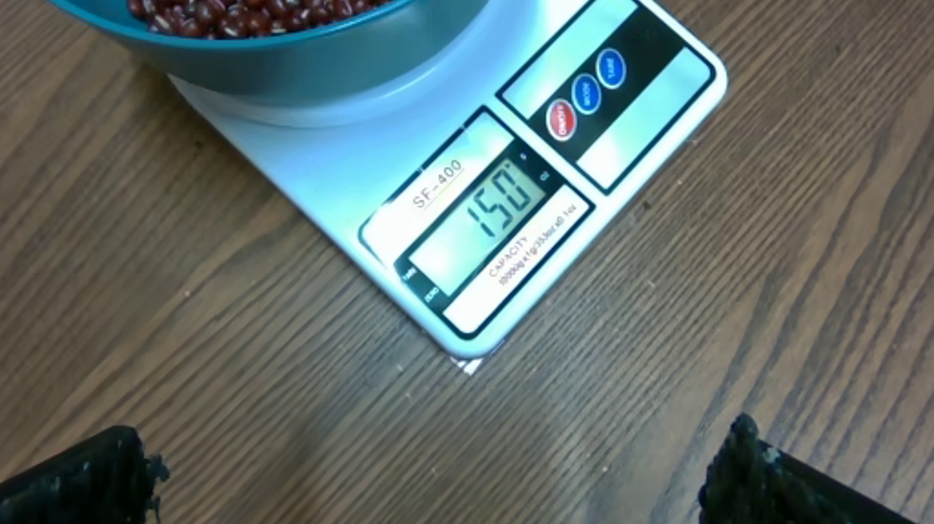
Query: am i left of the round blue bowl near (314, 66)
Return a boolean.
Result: false
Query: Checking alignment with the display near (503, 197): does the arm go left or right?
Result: right
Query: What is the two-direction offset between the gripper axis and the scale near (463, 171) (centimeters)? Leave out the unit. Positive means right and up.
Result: 1, 0
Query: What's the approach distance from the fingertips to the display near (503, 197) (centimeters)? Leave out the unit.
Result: 13
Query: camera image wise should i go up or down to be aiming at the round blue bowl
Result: up
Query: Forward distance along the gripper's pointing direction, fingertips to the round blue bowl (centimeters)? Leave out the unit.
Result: 9
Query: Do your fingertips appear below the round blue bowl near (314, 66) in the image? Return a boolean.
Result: true
